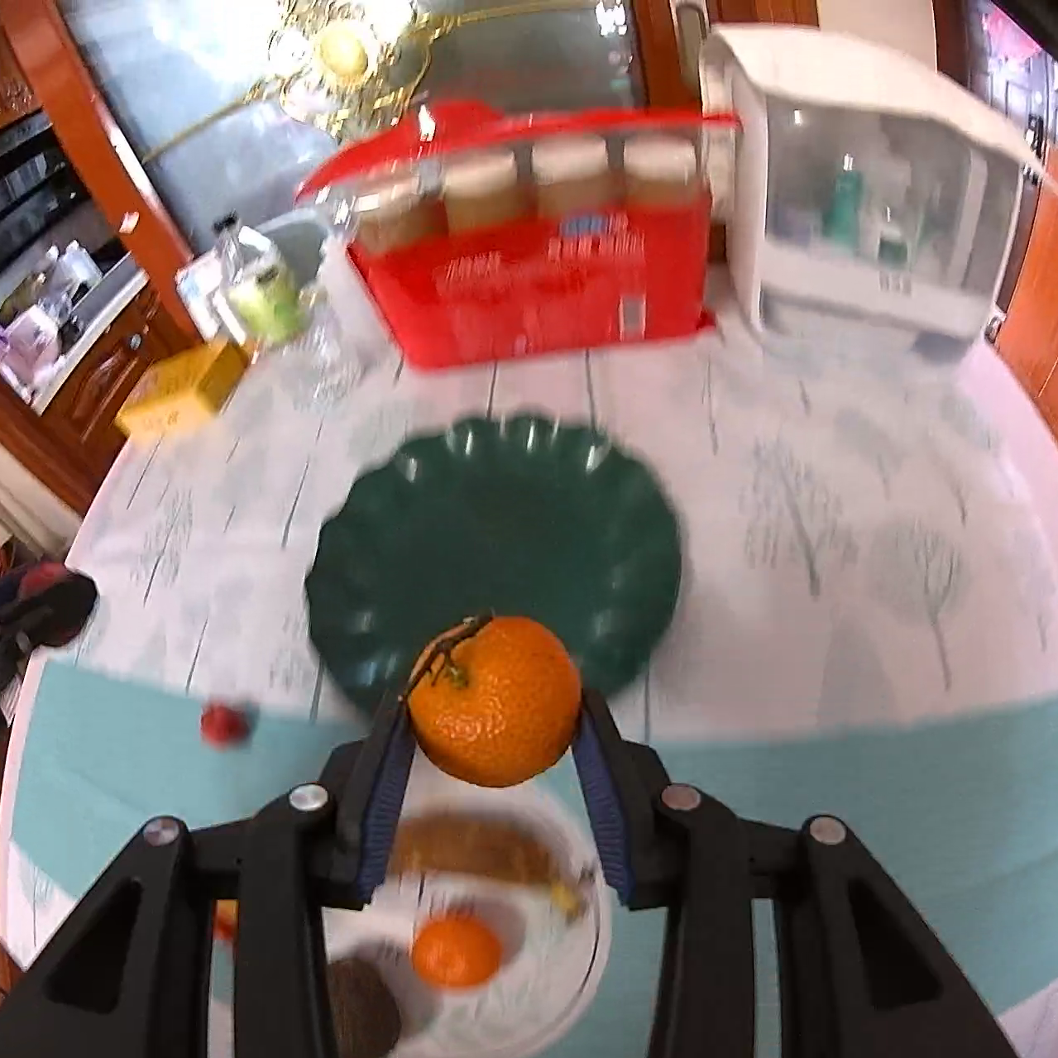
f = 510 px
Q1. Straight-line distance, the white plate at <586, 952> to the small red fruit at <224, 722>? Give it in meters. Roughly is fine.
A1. 0.26 meters

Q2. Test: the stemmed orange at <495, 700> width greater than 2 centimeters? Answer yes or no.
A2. yes

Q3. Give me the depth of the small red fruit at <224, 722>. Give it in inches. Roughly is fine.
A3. Around 11 inches.

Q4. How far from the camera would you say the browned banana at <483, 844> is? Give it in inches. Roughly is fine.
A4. 9 inches from the camera.

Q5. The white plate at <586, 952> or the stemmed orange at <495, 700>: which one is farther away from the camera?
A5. That would be the white plate.

